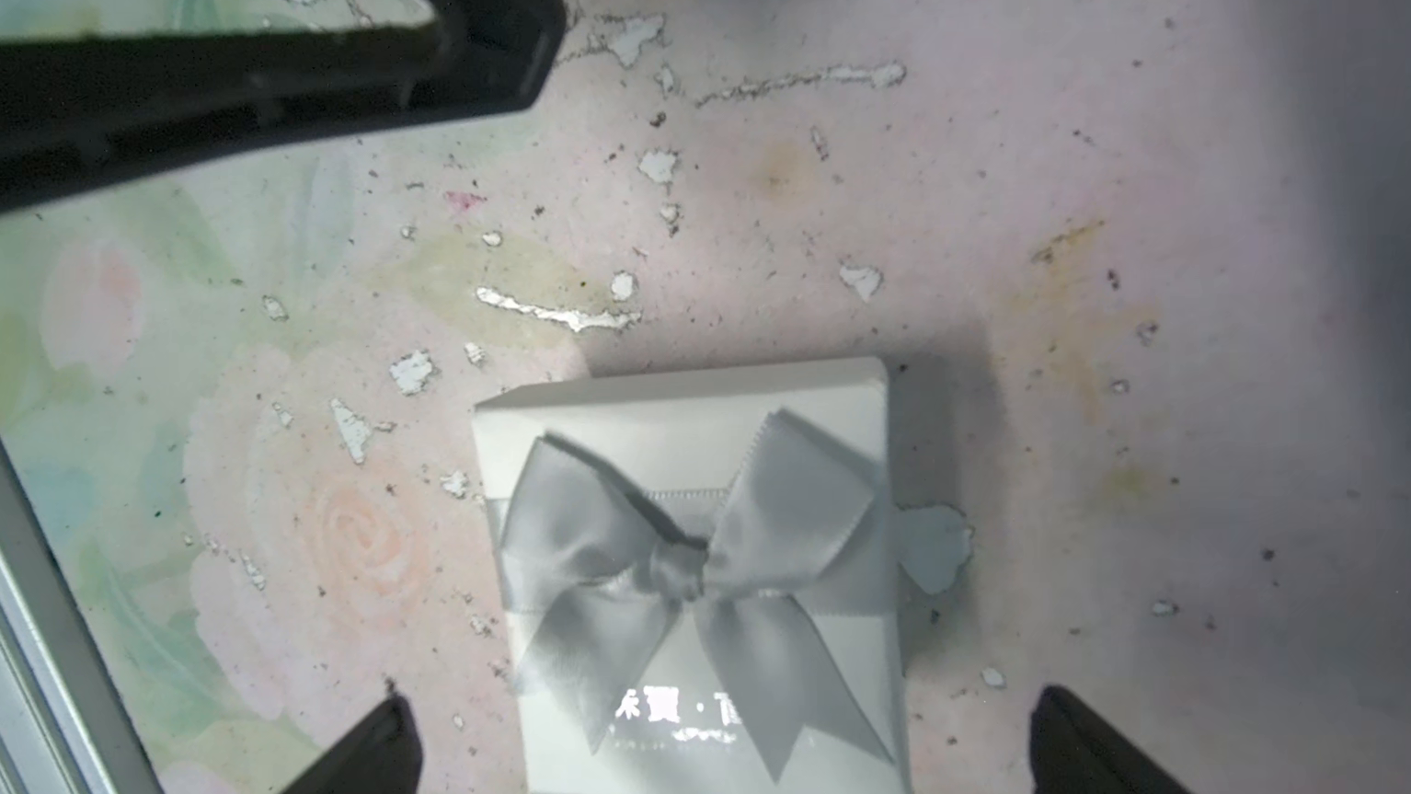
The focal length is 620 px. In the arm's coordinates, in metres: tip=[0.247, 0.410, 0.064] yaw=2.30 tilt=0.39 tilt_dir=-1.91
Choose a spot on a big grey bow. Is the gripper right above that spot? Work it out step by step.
Big grey bow: pixel (591, 565)
Spot straight below the gripper: (724, 674)
Gap right in the image ≈ -0.024 m
Gap up in the image ≈ 0.016 m
Image right, in the arm's axes = (cos(yaw), sin(yaw)) = (cos(2.30), sin(2.30)) = (-0.666, 0.746)
Image up, in the arm's axes = (-sin(yaw), cos(yaw)) = (-0.746, -0.666)
Move = gap right × image right + gap up × image up = -0.024 × (-0.666, 0.746) + 0.016 × (-0.746, -0.666) = (0.004, -0.029) m
New position = tip + move = (0.247, 0.410) + (0.004, -0.029) = (0.251, 0.381) m
Length of the move = √(0.004² + (-0.029)²) = 0.029 m
Lined up (within 0.02 m)? 0.029 ≥ 0.02, so no
